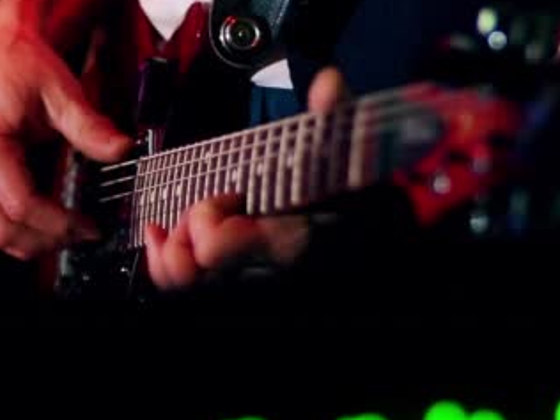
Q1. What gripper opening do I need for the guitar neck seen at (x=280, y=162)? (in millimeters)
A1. 61 millimeters.

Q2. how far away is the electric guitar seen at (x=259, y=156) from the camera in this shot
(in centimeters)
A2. 103.7 centimeters.

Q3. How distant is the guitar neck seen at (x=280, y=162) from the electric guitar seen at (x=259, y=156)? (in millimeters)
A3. 26 millimeters.

